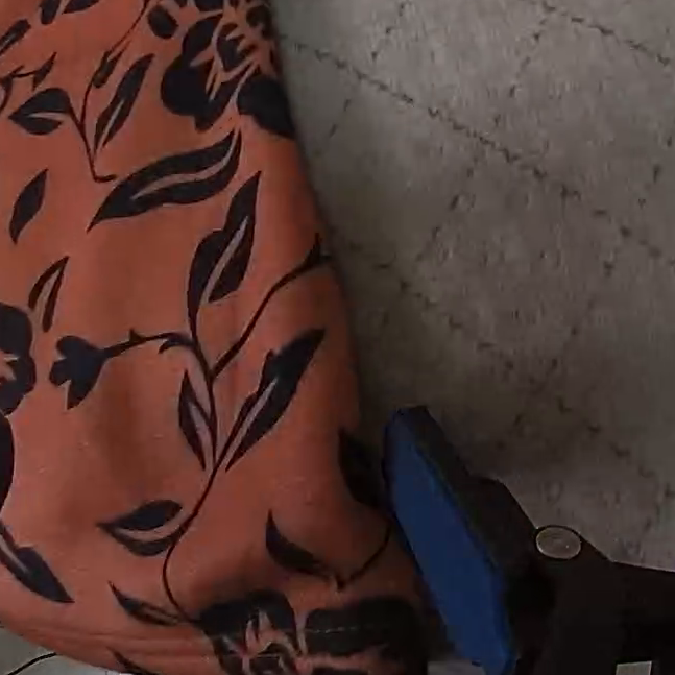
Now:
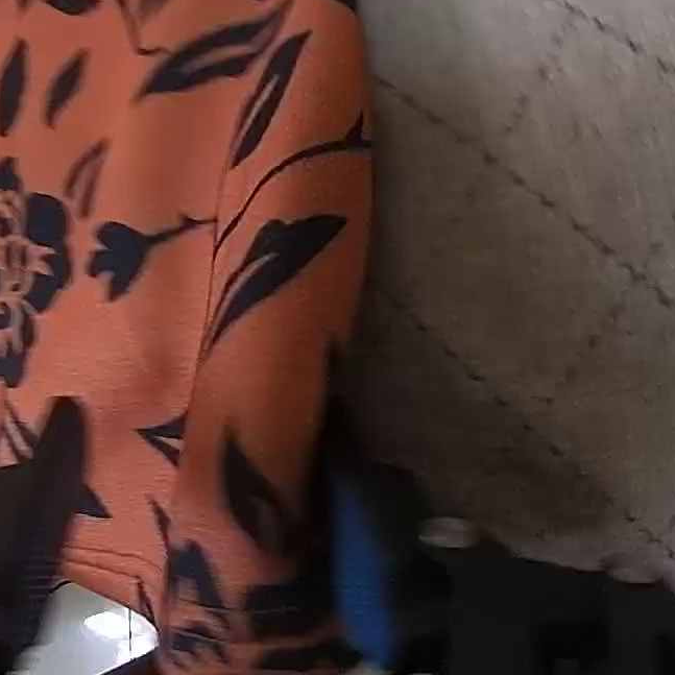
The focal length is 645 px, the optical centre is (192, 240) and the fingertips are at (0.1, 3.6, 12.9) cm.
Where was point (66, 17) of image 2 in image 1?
[29, 136]
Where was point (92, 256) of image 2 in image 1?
[53, 365]
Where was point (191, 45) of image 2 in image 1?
[141, 173]
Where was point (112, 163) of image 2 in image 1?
[70, 281]
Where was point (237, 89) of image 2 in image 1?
[184, 219]
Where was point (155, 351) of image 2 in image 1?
[110, 454]
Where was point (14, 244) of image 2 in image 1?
out of view
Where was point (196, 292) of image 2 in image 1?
[147, 406]
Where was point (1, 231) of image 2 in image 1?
out of view
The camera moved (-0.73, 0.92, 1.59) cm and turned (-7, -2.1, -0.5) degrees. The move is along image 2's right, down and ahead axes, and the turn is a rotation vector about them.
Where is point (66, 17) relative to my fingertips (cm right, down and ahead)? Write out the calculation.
In image 1: (29, 136)
Lens distortion: too large to triangulate
Estimated depth ≈ 19.3 cm
Right of the camera ≈ -4.0 cm
Down from the camera ≈ -7.1 cm
Offset = (right, down, depth) - fingertips = (-4.0, -7.1, 19.3) - (0.1, 3.6, 12.9) = (-4.1, -10.7, 6.4) cm
Would the fingertips close on that exact spot? no
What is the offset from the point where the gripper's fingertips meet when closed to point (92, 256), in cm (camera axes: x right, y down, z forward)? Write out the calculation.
In image 1: (53, 365)
Lens distortion: too large to triangulate
Estimated depth ≈ 16.7 cm
Right of the camera = (x - centre x) · depth / focal length = (92 - 192) · 16.7 / 645 = -2.6 cm
Down from the camera = (y - centre y) · depth / focal length = (256 - 240) · 16.7 / 645 = 0.4 cm
Offset = (right, down, depth) - fingertips = (-2.6, 0.4, 16.7) - (0.1, 3.6, 12.9) = (-2.7, -3.2, 3.8) cm
Would the fingertips close on that exact spot? no
